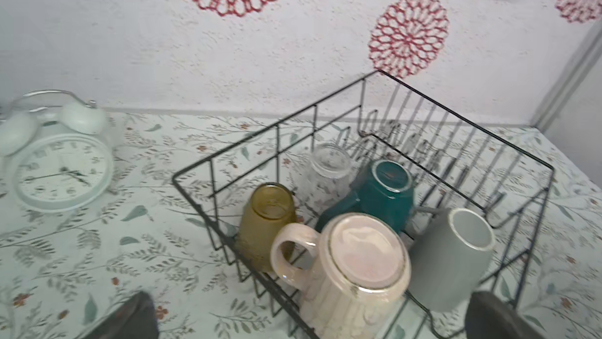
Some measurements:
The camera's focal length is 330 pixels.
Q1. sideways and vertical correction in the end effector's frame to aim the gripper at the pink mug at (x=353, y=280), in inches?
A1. right by 1.0 inches and down by 5.7 inches

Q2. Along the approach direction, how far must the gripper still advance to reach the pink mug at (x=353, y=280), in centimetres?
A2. 12.5 centimetres

